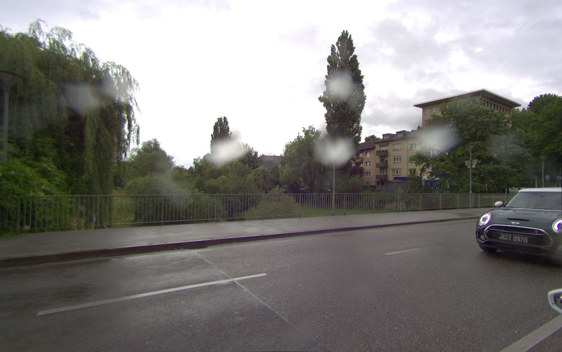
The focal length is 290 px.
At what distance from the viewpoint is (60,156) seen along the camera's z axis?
39.6 ft

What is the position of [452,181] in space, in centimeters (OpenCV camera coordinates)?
(2229, 43, 3802)

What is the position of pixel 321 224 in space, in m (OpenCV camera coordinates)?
(1.37, 1.56, 10.19)

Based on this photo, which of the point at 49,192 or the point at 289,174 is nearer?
the point at 49,192

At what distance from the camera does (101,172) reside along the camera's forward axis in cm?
1477

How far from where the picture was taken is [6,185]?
7.76 m

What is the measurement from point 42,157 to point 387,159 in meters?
70.6

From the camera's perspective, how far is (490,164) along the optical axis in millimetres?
35394

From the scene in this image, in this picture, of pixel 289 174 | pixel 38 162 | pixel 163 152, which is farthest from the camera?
pixel 289 174

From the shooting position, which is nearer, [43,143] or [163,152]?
[43,143]

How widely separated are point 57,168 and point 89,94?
3341mm

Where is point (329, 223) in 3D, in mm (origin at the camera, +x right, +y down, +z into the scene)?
(1667, 1560, 10453)

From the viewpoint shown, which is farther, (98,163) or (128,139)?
(128,139)

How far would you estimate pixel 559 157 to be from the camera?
138ft

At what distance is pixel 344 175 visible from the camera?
64566 millimetres

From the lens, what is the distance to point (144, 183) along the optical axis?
3055 centimetres

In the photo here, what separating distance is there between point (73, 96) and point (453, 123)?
4468cm

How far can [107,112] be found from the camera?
546 inches

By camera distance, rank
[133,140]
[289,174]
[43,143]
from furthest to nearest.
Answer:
[289,174] > [133,140] > [43,143]

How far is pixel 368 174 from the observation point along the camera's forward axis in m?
77.1

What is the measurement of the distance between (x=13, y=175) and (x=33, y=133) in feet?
12.1

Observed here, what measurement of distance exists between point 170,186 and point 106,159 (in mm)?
14814

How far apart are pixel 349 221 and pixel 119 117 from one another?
39.5ft
